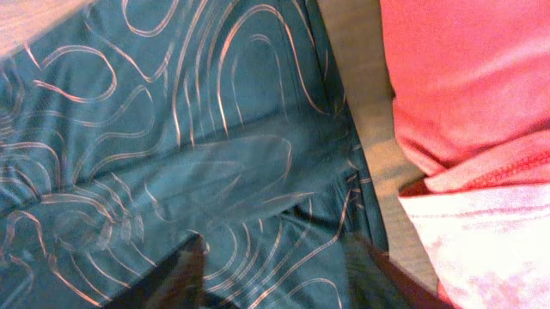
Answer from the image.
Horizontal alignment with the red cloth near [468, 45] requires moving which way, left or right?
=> right
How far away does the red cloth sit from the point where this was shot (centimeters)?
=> 15.2
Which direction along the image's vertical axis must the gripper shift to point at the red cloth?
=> up
